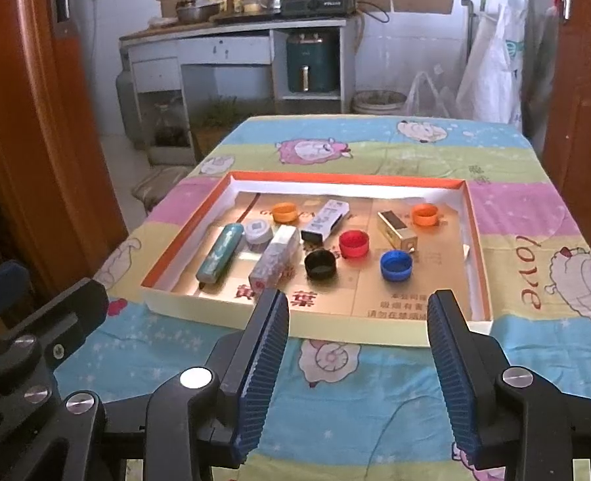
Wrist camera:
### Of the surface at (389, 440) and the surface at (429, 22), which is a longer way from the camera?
the surface at (429, 22)

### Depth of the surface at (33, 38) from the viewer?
28.8 centimetres

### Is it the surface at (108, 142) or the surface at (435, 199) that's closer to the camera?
the surface at (435, 199)

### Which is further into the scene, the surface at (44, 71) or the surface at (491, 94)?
the surface at (491, 94)

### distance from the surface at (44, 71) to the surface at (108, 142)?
265.5 centimetres

